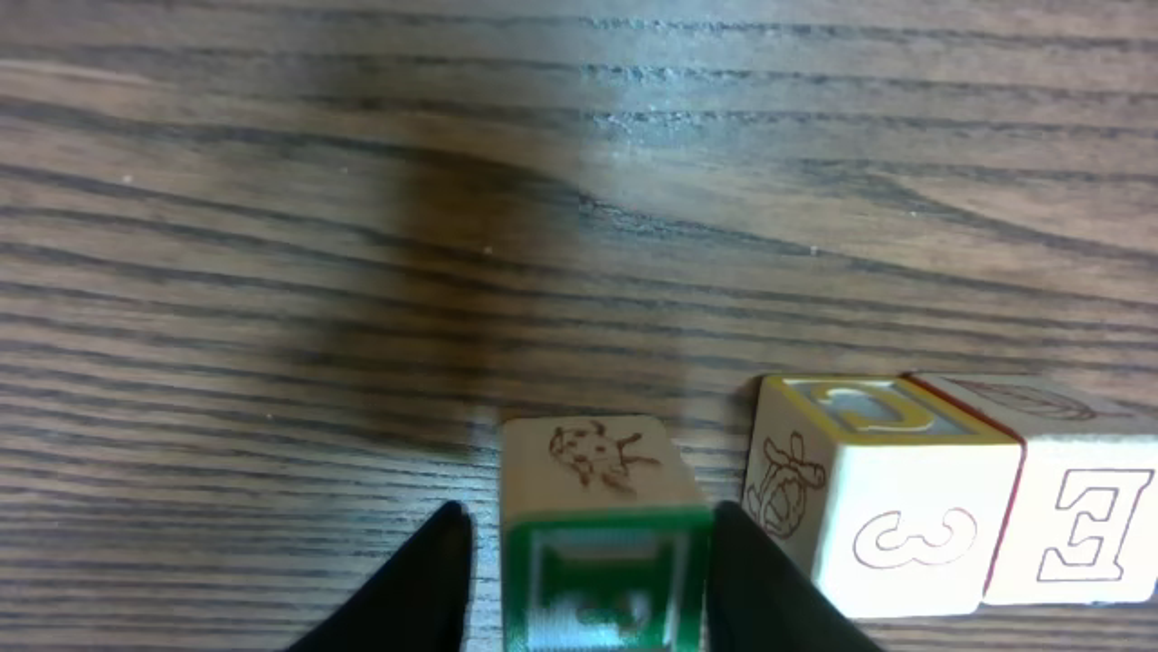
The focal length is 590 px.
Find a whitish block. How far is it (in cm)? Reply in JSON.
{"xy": [878, 482], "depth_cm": 8.5}
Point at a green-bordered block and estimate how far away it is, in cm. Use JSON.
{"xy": [605, 506], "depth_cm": 8.2}
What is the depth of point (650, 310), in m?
0.106
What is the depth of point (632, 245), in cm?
10.2
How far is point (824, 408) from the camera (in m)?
0.098
